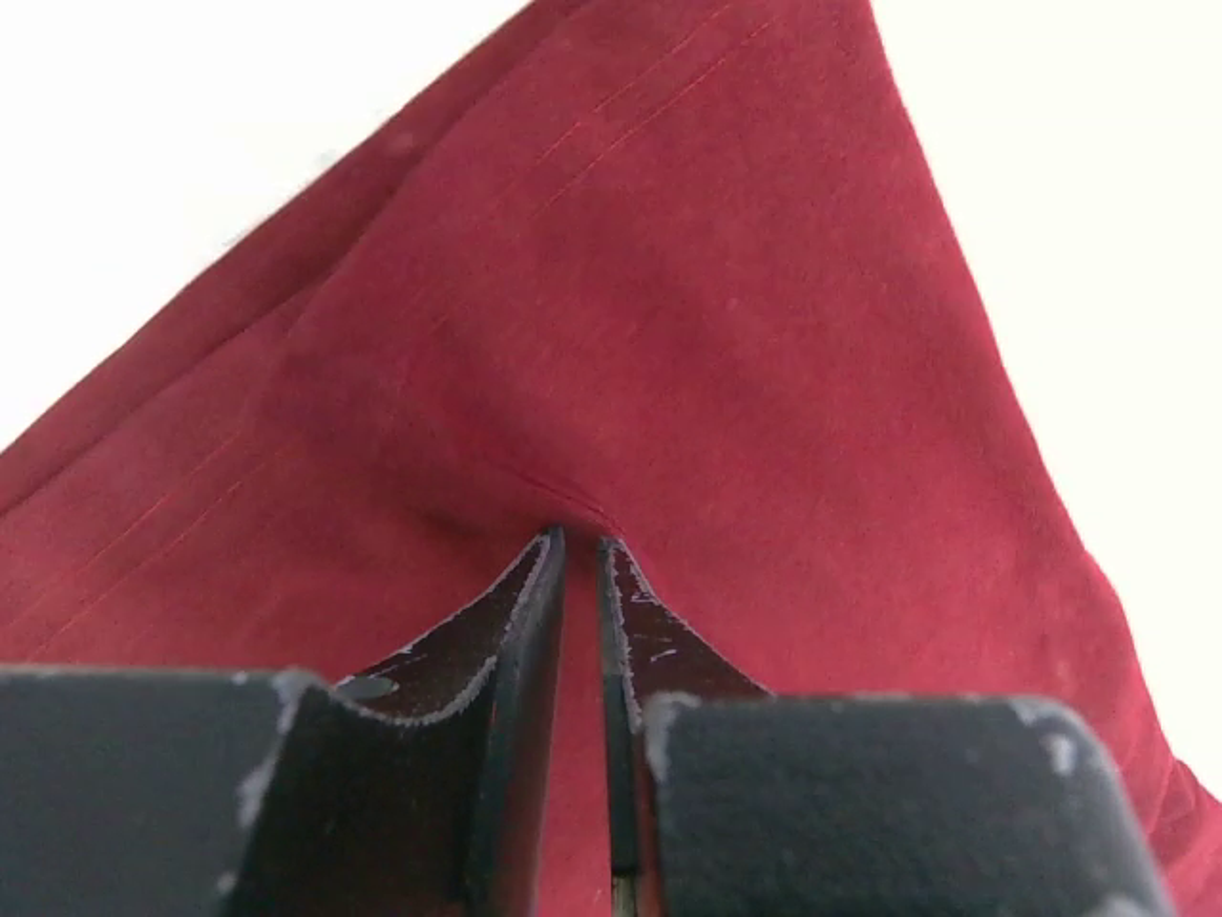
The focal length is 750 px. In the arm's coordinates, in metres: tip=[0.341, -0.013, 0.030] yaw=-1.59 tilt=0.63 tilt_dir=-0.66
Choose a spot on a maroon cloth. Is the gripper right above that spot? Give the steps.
Maroon cloth: at (638, 287)
Going straight down, the gripper lands at: (563, 533)
Gap right in the image ≈ 0.017 m
Gap up in the image ≈ 0.049 m
Image right, in the arm's axes = (cos(yaw), sin(yaw)) = (cos(-1.59), sin(-1.59)) = (-0.019, -1.000)
Image up, in the arm's axes = (-sin(yaw), cos(yaw)) = (1.000, -0.019)
Move = gap right × image right + gap up × image up = 0.017 × (-0.019, -1.000) + 0.049 × (1.000, -0.019) = (0.049, -0.018) m
Goal = tip + move = (0.341, -0.013) + (0.049, -0.018) = (0.390, -0.031) m
Distance to move = √(0.049² + (-0.018)²) = 0.052 m
Lined up (within 0.02 m)? 0.052 ≥ 0.02, so no
